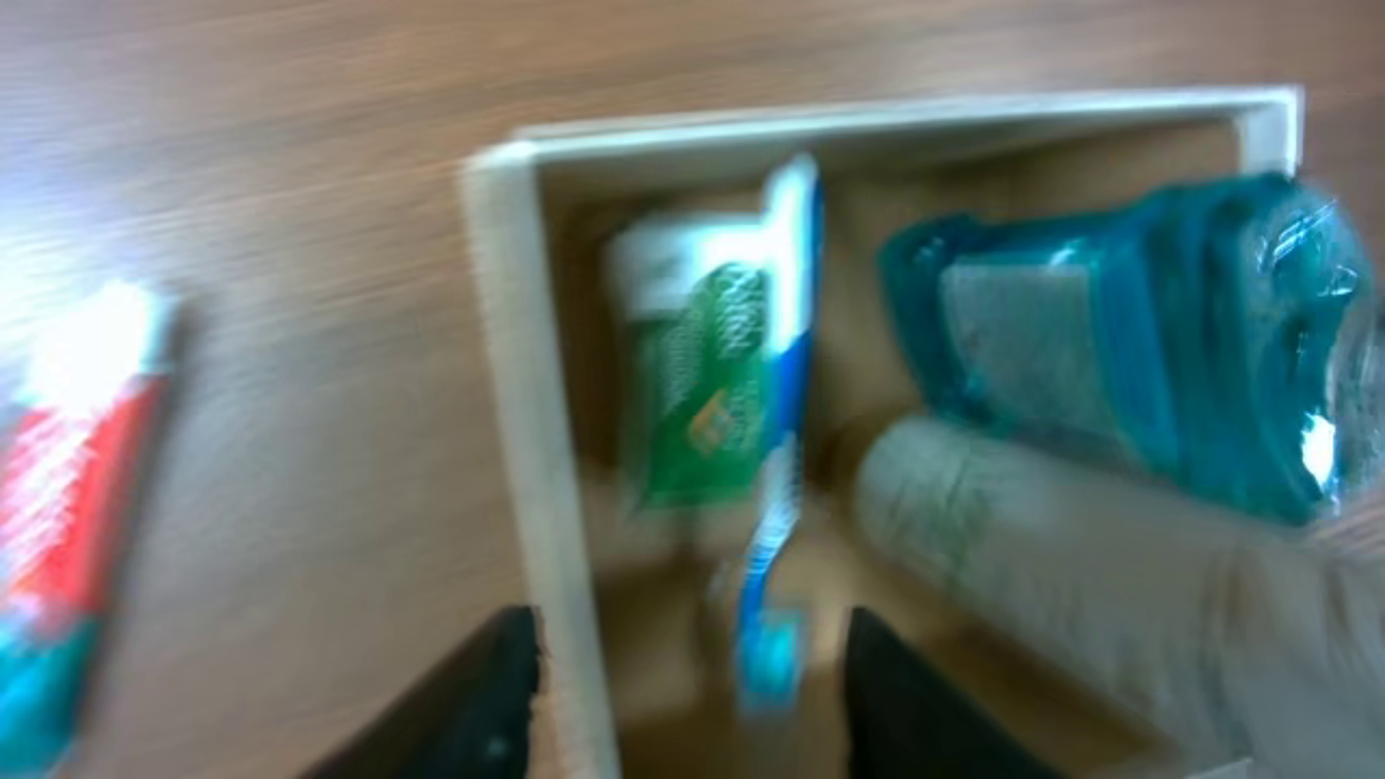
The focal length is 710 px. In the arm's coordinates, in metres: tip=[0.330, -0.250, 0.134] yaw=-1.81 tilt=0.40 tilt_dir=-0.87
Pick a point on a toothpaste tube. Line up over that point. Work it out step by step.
Toothpaste tube: pixel (98, 364)
Where the gripper would land: (587, 436)
Offset right in the picture ≈ -0.134 m
Offset up in the picture ≈ 0.027 m
Picture right, in the arm's axes = (cos(yaw), sin(yaw)) = (cos(-1.81), sin(-1.81)) = (-0.237, -0.972)
Picture up, in the arm's axes = (-sin(yaw), cos(yaw)) = (0.972, -0.237)
Move = offset right × picture right + offset up × picture up = -0.134 × (-0.237, -0.972) + 0.027 × (0.972, -0.237) = (0.058, 0.124) m
New position = tip + move = (0.330, -0.250) + (0.058, 0.124) = (0.388, -0.126) m
Length of the move = √(0.058² + 0.124²) = 0.137 m
Lined up to begin with (within 0.02 m)? 0.137 ≥ 0.02, so no
